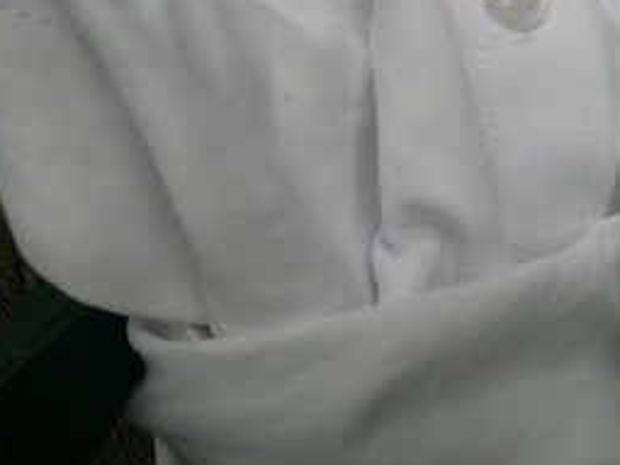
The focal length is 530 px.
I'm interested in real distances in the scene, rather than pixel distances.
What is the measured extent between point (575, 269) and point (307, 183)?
4.0 cm

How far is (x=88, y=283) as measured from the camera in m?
0.070

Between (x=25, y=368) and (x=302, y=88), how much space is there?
0.156ft

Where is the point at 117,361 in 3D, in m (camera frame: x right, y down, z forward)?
(-0.029, 0.019, 0.079)

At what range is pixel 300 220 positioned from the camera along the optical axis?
0.069 m

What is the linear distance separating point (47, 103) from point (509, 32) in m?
0.061

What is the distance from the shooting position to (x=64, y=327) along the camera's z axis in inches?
2.70

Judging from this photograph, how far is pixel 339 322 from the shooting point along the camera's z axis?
0.068m

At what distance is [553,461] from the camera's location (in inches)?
3.16

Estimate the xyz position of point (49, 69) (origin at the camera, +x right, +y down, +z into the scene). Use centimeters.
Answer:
(-3.1, -2.0, 6.6)

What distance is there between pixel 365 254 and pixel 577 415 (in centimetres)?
4.4

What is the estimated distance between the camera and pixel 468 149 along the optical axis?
2.74 inches

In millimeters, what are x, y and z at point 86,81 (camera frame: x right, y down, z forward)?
(-28, -19, 67)

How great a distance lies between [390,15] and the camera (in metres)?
0.067

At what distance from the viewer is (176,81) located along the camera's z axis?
64 millimetres

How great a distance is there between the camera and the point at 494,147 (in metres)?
0.075

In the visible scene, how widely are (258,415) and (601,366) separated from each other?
5.5cm
